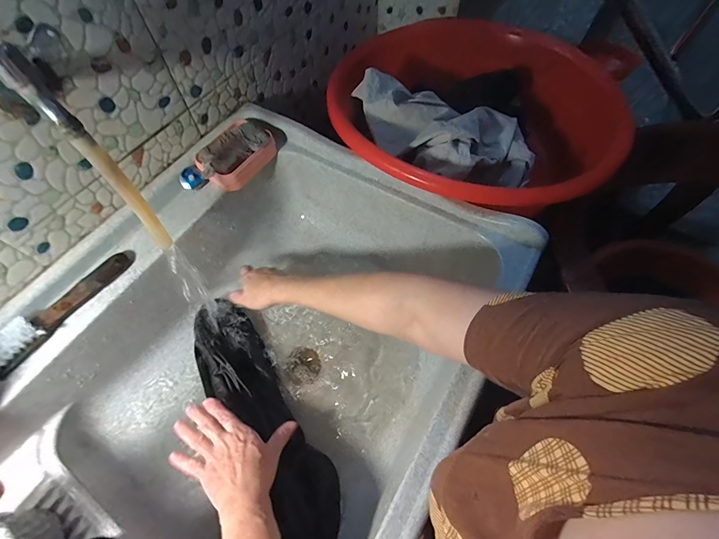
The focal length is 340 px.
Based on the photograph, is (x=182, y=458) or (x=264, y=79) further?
(x=264, y=79)

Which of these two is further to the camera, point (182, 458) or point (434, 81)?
point (434, 81)

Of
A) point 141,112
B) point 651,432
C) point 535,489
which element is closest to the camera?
point 651,432

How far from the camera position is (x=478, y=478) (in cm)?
25.9

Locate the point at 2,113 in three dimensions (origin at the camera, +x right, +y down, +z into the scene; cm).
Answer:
(-37.2, -16.2, 35.8)

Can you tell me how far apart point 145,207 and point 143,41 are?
0.706 ft

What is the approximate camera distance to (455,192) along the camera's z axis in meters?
0.498

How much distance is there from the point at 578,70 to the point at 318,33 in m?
0.512

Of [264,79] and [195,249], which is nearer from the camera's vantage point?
[195,249]

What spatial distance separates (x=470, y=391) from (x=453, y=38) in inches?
26.58

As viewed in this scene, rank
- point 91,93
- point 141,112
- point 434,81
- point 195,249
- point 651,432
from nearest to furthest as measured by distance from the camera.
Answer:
point 651,432 < point 91,93 < point 141,112 < point 195,249 < point 434,81

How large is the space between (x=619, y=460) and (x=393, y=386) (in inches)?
16.36

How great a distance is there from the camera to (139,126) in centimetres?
48.5

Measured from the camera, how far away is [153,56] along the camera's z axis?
0.460 metres

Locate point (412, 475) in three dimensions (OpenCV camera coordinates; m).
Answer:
(0.057, 0.220, 0.367)

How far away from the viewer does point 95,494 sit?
42.6 cm

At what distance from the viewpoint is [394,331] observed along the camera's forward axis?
39.2 centimetres

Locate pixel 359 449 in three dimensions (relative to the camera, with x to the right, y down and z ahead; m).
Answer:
(0.000, 0.279, 0.532)

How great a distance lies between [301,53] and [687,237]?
98.1 centimetres

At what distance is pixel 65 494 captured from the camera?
0.421 meters

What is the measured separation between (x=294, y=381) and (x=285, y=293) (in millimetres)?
199

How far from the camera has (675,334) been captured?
7.63 inches

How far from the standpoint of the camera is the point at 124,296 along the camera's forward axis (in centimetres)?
48.8
